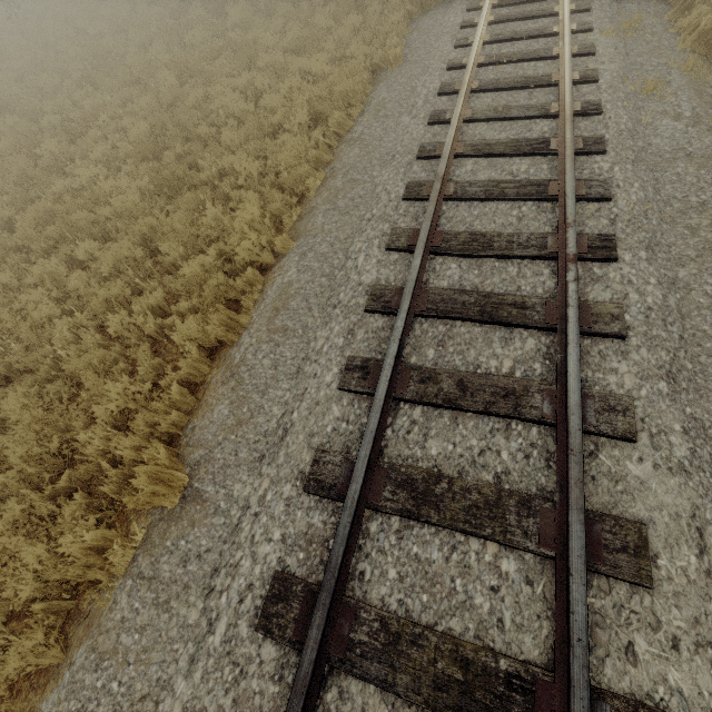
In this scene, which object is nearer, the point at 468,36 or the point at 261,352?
the point at 261,352

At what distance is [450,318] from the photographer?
372cm

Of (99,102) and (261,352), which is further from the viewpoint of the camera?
(99,102)

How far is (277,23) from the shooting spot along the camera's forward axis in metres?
11.0

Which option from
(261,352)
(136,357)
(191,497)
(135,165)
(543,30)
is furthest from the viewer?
(135,165)

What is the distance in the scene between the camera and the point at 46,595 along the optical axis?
352 cm

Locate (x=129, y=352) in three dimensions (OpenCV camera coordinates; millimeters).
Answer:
(-3403, -59, 5352)

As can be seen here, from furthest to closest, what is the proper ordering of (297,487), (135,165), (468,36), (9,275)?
(135,165) → (468,36) → (9,275) → (297,487)

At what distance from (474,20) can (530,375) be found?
8788 millimetres

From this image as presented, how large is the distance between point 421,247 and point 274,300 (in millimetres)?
1958

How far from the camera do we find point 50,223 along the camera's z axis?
7.42 meters

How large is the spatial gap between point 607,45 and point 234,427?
8770 millimetres

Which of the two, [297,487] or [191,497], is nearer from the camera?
[297,487]

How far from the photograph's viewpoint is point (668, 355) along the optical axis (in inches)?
124

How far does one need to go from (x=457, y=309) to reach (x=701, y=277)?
247 centimetres

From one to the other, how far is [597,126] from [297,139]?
4899 mm

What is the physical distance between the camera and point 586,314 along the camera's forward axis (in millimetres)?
3396

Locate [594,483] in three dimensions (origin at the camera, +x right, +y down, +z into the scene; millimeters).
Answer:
(1807, 964, 2695)

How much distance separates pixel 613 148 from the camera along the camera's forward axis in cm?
469

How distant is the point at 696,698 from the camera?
80.1 inches

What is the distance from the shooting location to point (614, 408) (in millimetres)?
2898

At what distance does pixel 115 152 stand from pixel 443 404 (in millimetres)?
9827

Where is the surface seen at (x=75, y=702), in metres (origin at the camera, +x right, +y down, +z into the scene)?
(-2.14, 2.64, 2.71)
